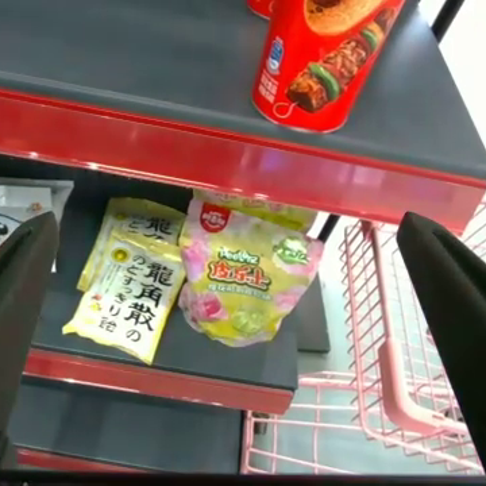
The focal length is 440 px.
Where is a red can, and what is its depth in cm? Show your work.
Location: (326, 33)
Edges: (266, 44), (371, 69)
Size in the image = √((371 − 266)² + (69 − 44)²) = 108 px
True size ≈ 6.1 cm
Depth = focal length × true size ÷ size in the image = 440 × 6.1 ÷ 108 = 24.9 cm
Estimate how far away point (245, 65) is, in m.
0.32
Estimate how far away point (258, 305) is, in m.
0.58
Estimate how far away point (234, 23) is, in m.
0.37
